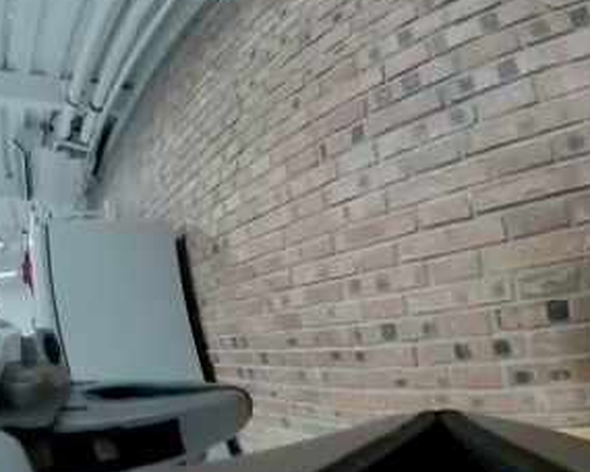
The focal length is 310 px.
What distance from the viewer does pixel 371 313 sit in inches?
28.19

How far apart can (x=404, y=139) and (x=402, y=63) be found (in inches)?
7.27

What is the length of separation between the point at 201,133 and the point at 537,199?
4.243ft

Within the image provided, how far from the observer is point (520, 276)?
448 millimetres

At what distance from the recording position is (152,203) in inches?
74.47

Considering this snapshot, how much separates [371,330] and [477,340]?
0.266 m

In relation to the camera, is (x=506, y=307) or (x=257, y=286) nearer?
(x=506, y=307)

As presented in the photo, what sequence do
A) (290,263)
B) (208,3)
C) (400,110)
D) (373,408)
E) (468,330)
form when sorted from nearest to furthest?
(468,330)
(400,110)
(373,408)
(290,263)
(208,3)

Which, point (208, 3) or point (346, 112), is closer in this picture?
point (346, 112)

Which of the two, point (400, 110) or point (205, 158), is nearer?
point (400, 110)

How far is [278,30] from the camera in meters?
0.994

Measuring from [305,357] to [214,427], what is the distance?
0.784 m

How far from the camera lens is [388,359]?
68.6cm

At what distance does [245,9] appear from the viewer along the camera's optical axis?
3.860ft

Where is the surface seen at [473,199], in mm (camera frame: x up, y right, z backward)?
(75, 326, -518)

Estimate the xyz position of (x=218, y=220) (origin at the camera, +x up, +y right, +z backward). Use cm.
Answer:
(5.8, -28.8, -125.7)

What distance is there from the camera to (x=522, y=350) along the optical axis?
44.3 centimetres

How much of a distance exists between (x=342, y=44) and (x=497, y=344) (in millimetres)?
827

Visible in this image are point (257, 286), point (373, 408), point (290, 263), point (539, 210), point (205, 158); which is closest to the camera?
point (539, 210)

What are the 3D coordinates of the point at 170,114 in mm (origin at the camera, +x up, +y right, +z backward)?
(612, -670, -1690)

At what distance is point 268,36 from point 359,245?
2.645 feet

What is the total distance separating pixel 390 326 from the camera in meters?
0.677

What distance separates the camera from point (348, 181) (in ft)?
2.483
